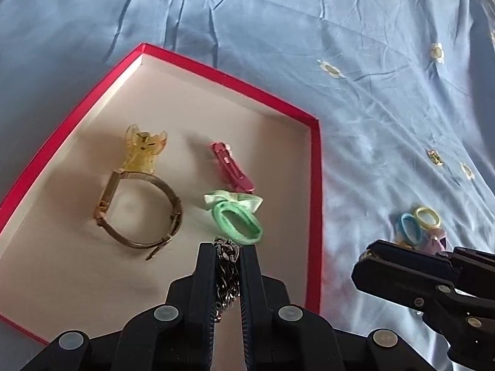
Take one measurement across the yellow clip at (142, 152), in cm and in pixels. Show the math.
Actual size ≈ 3.0 cm
Opposite edges: (139, 172), (147, 132)
Size in pixels = √((147 − 139)² + (172 − 132)²) = 41 px
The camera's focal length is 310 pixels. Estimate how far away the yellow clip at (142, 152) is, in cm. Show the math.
Distance = focal length × actual size ÷ size in pixels = 310 × 3.0 ÷ 41 = 22.7 cm
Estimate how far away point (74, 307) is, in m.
0.158
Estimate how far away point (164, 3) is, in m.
0.408
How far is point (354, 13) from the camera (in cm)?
49.5
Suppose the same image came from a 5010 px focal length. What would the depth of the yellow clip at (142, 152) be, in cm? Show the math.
Distance = focal length × actual size ÷ size in pixels = 5010 × 3.0 ÷ 41 = 366.6 cm
